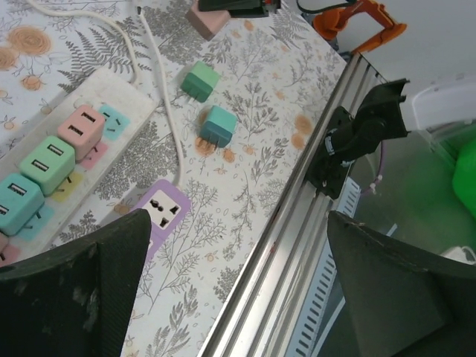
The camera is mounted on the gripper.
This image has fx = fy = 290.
Left or right: in which direction does the pink plug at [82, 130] need to move to be horizontally centred, with the camera kept still?

Right

Which way must the white power strip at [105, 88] move, left or right in the image, to line up with the gripper?

Right

